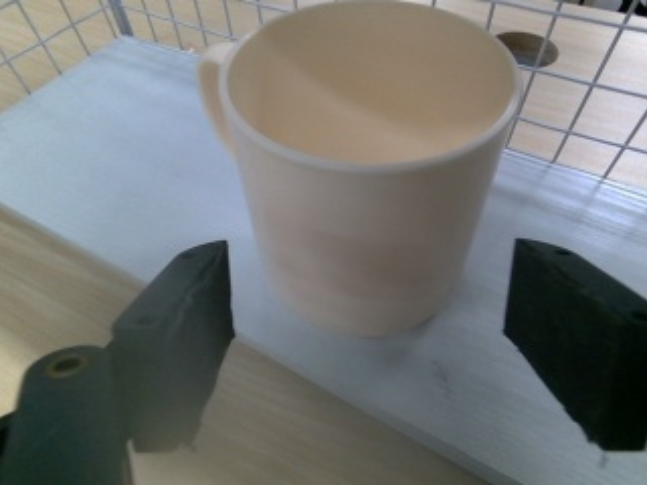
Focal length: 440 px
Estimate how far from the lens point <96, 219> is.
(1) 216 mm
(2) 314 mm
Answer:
1
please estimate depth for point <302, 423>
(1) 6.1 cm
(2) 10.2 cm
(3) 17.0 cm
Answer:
3
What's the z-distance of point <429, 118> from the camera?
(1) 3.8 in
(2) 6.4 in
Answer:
2
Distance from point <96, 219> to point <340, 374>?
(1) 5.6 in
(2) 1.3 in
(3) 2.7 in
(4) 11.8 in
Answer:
1
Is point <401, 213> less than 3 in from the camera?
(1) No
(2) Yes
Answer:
1
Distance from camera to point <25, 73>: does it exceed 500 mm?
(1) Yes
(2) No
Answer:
2
